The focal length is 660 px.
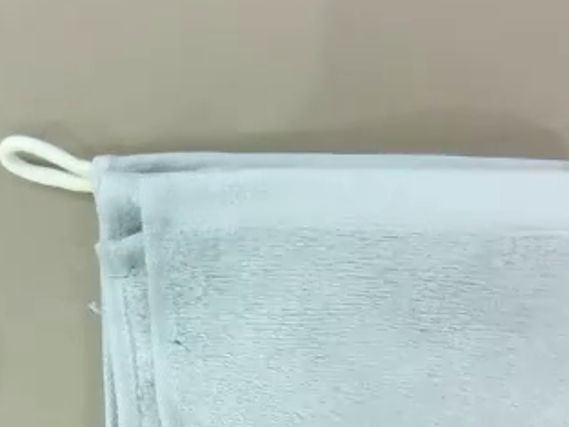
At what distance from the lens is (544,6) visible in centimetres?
21.6

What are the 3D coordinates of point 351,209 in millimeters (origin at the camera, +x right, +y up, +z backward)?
(21, 1, -206)

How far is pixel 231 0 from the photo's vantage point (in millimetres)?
219

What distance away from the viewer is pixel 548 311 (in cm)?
21.1

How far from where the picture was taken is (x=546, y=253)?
0.209 meters

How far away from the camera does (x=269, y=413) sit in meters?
0.214

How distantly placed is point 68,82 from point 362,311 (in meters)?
0.128

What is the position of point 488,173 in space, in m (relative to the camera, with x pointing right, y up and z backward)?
(0.065, 0.014, -0.205)

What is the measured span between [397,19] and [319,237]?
7.9 centimetres

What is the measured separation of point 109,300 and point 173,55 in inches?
3.41

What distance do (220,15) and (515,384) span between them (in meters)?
0.160

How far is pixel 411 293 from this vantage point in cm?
20.9

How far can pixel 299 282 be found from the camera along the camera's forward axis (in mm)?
209

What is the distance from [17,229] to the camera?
0.745 feet

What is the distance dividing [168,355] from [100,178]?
63 millimetres

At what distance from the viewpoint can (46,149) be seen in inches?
8.59

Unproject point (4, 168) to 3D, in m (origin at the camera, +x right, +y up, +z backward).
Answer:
(-0.101, 0.018, -0.225)

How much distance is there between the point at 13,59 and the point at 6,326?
0.329ft
